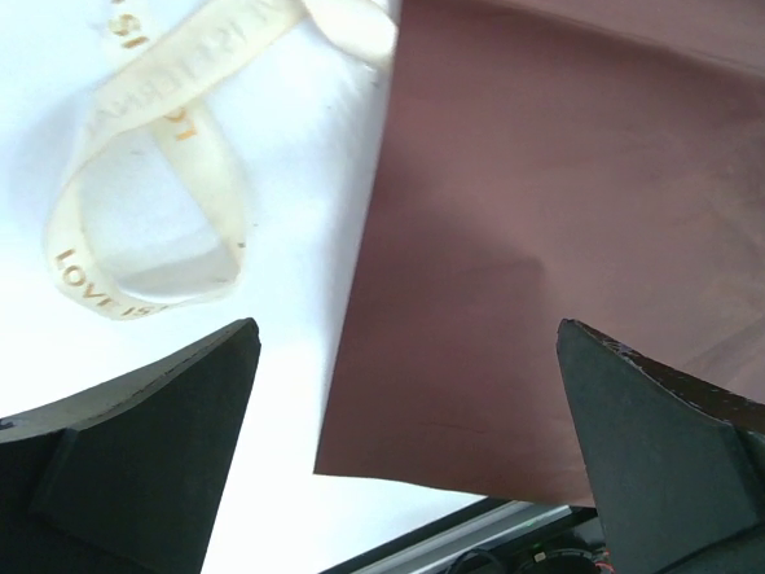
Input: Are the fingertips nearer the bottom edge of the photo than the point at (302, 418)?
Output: no
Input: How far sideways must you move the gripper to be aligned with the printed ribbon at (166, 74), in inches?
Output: left: 3.8 in
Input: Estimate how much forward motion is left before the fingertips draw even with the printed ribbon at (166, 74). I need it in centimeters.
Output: 10.4 cm
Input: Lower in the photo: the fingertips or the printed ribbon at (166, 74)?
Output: the fingertips
